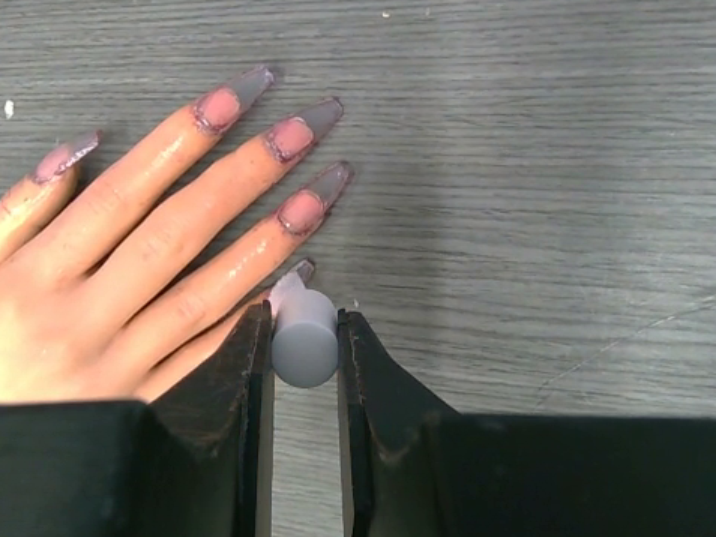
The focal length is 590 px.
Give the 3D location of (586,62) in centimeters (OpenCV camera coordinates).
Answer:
(5.7, -5.2, 15.0)

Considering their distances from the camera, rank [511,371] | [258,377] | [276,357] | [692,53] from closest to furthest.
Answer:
[258,377], [276,357], [692,53], [511,371]

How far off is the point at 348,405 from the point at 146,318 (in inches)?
3.97

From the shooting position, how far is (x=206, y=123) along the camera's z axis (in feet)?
0.512

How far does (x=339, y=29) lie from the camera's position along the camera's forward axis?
0.526 ft

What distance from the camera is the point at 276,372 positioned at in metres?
0.122

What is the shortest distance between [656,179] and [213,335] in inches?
5.00

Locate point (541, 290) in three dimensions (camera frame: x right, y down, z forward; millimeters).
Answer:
(50, 6, 163)

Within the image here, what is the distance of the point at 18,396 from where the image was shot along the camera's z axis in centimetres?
16.8

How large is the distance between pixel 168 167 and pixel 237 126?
0.025 meters

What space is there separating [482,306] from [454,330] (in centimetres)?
1.1

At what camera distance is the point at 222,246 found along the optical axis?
0.589ft

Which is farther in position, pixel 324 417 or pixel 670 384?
pixel 324 417

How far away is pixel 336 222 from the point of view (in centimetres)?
17.2

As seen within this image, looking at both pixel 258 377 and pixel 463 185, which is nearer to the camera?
pixel 258 377

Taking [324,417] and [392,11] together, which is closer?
[392,11]

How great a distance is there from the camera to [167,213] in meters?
0.159

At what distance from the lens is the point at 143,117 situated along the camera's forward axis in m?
0.178

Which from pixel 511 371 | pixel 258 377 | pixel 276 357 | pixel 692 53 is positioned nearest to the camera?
pixel 258 377

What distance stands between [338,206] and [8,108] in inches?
4.63

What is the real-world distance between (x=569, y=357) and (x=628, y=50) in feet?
0.266

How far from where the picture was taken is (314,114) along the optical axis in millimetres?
162

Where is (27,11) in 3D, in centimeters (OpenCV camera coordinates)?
(-10.6, -8.2, 17.9)
